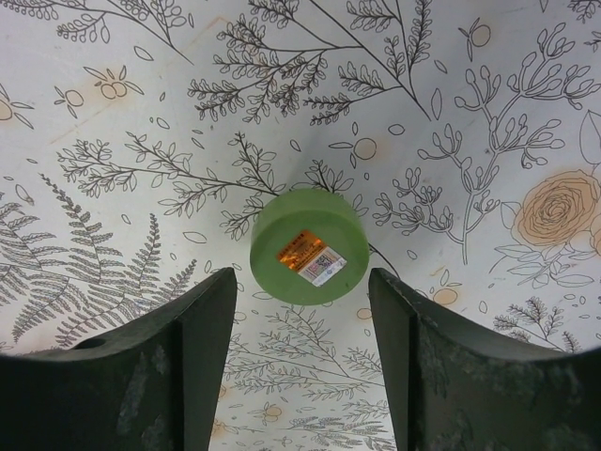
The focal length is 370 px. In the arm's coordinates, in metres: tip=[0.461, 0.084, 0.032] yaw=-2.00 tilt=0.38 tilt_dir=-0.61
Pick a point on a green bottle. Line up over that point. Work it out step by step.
Green bottle: pixel (310, 248)
Where the gripper would land: (299, 271)
Error right in the image ~ 0.004 m
Error up in the image ~ 0.012 m
Image right, in the arm's axes = (cos(yaw), sin(yaw)) = (cos(-2.00), sin(-2.00)) = (-0.416, -0.909)
Image up, in the arm's axes = (-sin(yaw), cos(yaw)) = (0.909, -0.416)
Move = error right * image right + error up * image up = 0.004 * (-0.416, -0.909) + 0.012 * (0.909, -0.416) = (0.009, -0.009) m
Goal = tip + move = (0.461, 0.084) + (0.009, -0.009) = (0.470, 0.075) m
Length of the move = sqrt(0.009**2 + (-0.009)**2) = 0.013 m
Already lined up (within 0.02 m)? 0.013 < 0.02, so yes
